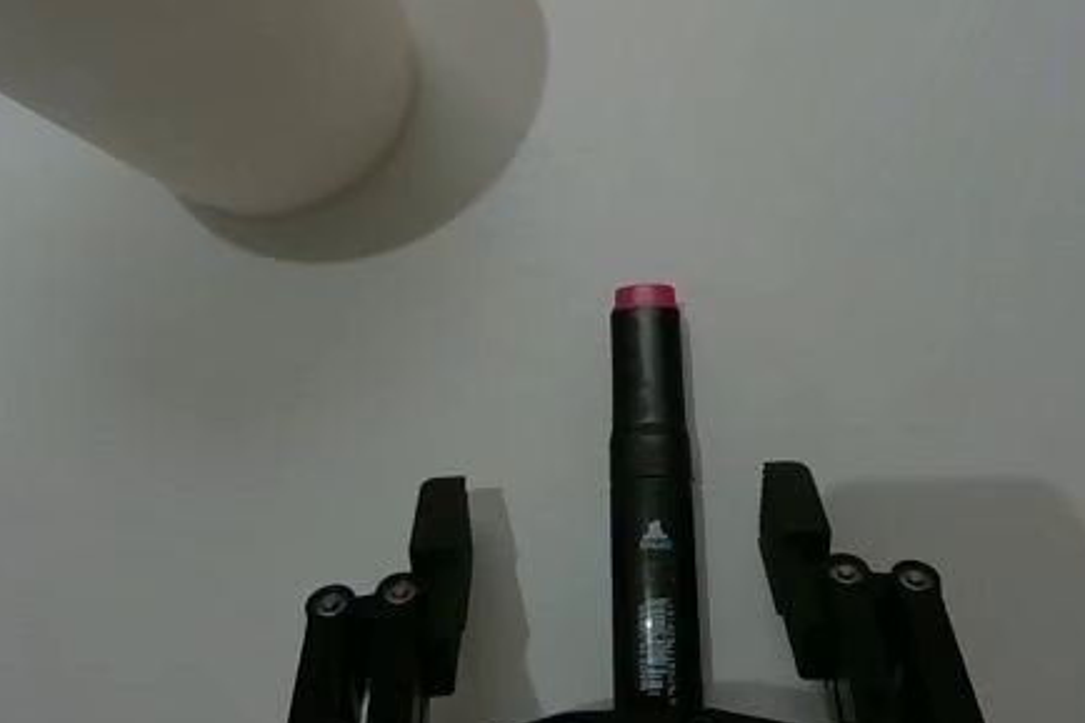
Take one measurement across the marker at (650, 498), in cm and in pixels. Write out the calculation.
True size ≈ 1.7 cm
Edges: (610, 500), (698, 497)
Size in pixels = √((698 - 610)² + (500 - 497)²) = 88 px
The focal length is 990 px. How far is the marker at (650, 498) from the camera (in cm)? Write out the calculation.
Depth = focal length · true size / size in pixels = 990 · 1.7 / 88 = 19.1 cm
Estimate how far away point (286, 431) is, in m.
0.21
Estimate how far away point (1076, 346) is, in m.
0.20
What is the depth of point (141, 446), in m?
0.21
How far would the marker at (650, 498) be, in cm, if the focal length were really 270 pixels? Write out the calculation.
Depth = focal length · true size / size in pixels = 270 · 1.7 / 88 = 5.2 cm
